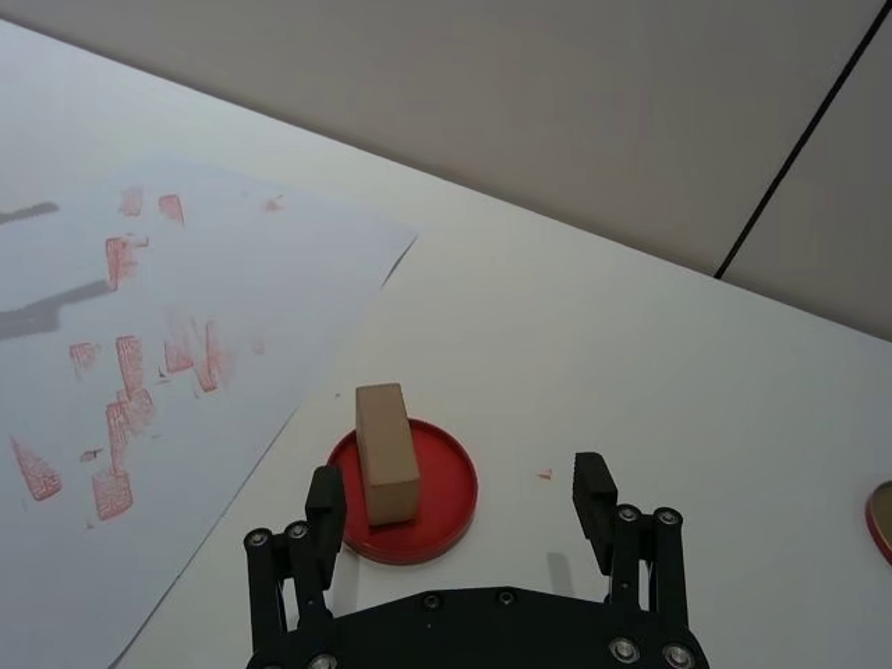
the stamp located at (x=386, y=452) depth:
0.204 m
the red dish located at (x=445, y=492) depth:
0.236 m
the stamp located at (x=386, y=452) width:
0.021 m
